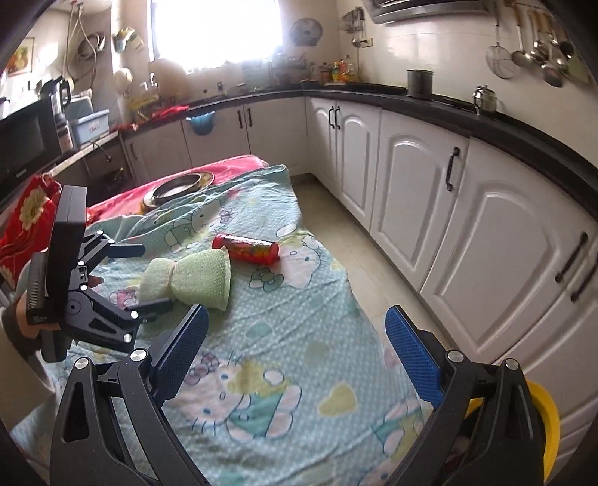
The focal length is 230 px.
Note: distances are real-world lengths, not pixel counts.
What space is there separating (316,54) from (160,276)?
2126 millimetres

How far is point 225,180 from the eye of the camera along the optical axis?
54.0 cm

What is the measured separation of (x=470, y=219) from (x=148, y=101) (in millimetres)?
2077

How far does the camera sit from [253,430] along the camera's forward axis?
14.7 centimetres

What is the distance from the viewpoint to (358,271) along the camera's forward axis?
3.388 feet

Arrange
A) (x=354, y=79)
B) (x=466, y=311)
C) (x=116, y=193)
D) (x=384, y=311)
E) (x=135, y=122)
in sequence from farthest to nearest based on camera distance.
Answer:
(x=354, y=79), (x=135, y=122), (x=116, y=193), (x=384, y=311), (x=466, y=311)

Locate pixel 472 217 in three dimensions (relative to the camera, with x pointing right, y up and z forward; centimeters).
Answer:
(45.7, 7.2, 46.5)

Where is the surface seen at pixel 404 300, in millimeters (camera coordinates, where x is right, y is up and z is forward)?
(456, -232, 874)

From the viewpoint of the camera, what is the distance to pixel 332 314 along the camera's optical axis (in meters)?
0.237

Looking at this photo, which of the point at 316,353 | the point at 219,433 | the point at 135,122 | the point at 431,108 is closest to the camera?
the point at 219,433

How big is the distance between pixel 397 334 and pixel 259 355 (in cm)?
15.5

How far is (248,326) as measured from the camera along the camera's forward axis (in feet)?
0.765

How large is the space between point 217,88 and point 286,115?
764 millimetres

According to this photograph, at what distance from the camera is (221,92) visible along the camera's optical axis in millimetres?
1529

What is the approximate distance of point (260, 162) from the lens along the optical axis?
637mm

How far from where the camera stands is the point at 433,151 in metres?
0.537

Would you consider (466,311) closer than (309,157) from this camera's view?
Yes

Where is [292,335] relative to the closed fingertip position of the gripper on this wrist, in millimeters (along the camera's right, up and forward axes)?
(-6, -56, 94)

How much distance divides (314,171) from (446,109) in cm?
121.5

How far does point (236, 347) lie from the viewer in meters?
0.214

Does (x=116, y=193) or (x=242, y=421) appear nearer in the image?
(x=242, y=421)

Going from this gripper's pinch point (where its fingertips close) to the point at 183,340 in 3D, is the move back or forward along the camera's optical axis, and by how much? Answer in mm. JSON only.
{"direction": "back", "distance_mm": 46}

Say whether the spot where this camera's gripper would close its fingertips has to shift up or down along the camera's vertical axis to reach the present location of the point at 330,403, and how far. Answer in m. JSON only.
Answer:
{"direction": "down", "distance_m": 0.103}

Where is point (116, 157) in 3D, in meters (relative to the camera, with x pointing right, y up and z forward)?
(-1.194, 0.584, 1.082)

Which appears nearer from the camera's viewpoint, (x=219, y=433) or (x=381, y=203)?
(x=219, y=433)

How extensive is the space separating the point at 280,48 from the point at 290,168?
1.123 metres

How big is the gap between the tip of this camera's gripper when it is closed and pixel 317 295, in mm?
130
